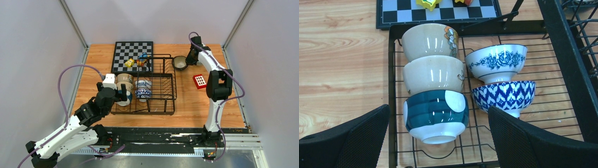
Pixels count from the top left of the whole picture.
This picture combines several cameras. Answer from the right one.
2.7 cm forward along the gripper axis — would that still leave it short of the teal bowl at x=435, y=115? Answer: yes
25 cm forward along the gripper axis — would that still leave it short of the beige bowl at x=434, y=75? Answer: no
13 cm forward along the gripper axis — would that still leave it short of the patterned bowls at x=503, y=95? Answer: no
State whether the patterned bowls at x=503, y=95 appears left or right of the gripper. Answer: That's right.
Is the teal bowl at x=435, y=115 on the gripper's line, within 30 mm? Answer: no
